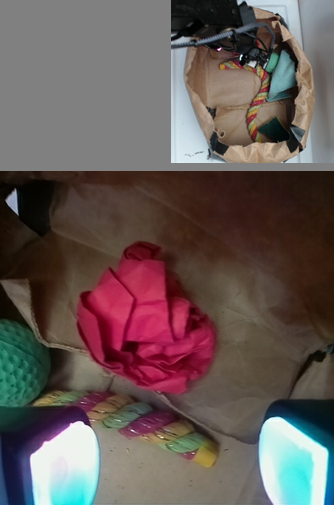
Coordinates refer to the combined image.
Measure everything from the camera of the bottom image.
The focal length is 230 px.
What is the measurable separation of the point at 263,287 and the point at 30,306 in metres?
0.10

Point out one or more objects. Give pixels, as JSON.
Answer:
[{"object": "green dimpled ball", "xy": [1, 363]}, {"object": "twisted rope", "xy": [134, 426]}, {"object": "red paper", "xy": [144, 320]}]

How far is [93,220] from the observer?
0.349ft

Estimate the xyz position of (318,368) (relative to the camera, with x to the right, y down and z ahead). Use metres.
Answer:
(0.070, 0.014, 0.101)

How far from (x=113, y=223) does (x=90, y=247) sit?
0.02 m

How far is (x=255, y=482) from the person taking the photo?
0.11 metres

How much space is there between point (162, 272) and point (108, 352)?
0.03 metres

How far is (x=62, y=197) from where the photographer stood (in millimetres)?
102

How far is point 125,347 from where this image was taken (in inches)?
3.25

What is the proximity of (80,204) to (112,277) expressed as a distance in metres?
0.05

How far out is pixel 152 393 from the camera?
0.365ft

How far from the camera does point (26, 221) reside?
4.25 inches

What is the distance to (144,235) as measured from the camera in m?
0.10

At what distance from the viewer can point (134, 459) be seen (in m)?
0.11

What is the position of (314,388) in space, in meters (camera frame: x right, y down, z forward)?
(0.068, 0.023, 0.102)
